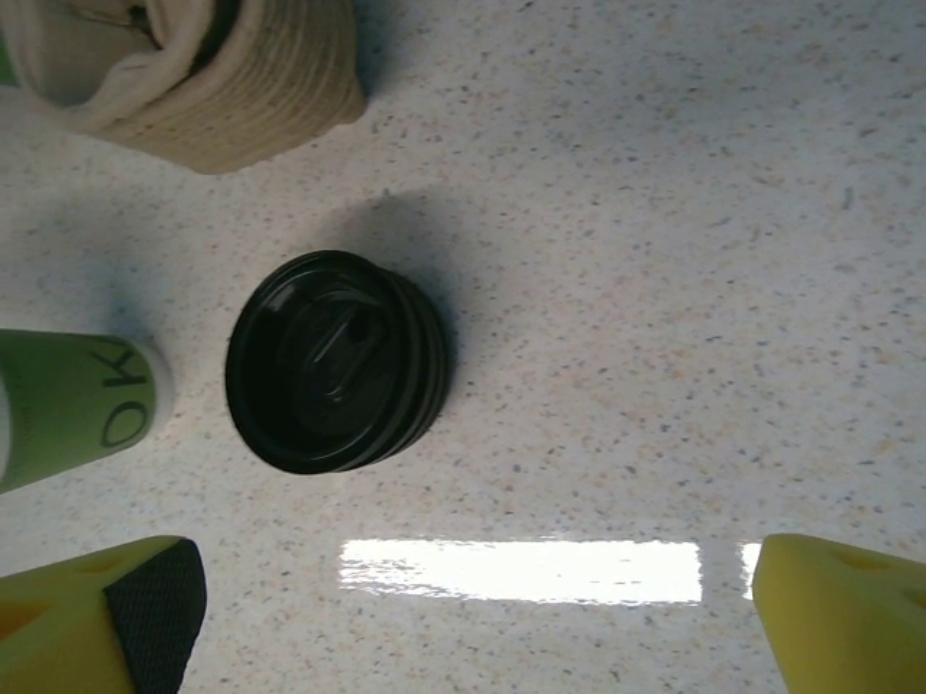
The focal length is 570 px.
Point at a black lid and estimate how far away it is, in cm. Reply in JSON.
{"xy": [339, 365], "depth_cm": 23.8}
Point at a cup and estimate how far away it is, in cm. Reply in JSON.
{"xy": [81, 396], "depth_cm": 27.7}
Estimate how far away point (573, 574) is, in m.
0.253
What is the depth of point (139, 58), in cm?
17.7
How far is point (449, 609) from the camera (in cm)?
27.6
